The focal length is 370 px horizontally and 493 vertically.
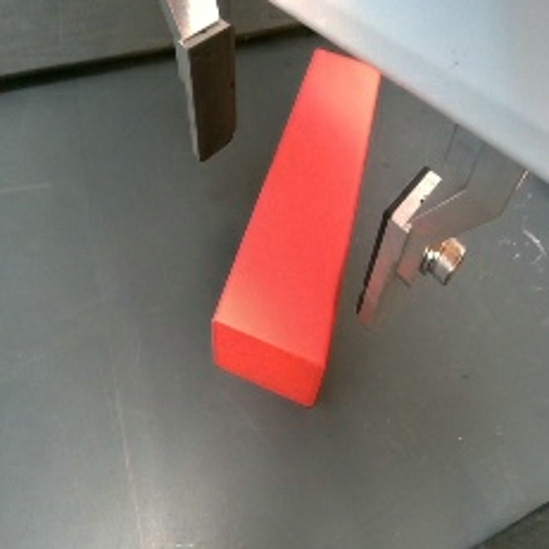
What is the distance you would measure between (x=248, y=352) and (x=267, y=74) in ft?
0.548

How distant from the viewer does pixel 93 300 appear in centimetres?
15.4

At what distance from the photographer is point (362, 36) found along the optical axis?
0.077 m

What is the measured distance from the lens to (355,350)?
6.09 inches

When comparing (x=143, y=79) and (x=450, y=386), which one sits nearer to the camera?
(x=450, y=386)

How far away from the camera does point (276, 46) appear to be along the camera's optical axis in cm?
26.5

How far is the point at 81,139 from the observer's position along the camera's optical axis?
0.660ft

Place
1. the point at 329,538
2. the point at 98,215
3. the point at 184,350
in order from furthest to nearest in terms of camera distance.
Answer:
1. the point at 98,215
2. the point at 184,350
3. the point at 329,538

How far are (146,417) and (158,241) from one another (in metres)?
0.065

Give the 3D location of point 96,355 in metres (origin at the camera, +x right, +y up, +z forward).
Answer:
(-0.070, -0.024, 0.142)

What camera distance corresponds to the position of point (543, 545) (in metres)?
0.108

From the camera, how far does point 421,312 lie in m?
0.167

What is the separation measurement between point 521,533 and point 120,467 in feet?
0.420

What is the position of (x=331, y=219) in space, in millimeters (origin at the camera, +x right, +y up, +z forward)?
(23, 17, 152)

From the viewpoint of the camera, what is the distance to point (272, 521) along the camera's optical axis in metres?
0.121

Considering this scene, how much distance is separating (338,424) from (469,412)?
0.053 m

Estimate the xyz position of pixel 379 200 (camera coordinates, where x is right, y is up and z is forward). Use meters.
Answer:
(0.055, 0.029, 0.199)

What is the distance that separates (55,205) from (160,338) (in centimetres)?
8.0

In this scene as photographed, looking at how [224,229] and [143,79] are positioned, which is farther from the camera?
[143,79]

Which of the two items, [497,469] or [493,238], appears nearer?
[497,469]

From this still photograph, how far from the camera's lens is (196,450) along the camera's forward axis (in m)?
0.129

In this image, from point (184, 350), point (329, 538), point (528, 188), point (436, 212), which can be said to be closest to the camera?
point (436, 212)

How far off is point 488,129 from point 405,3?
23 millimetres
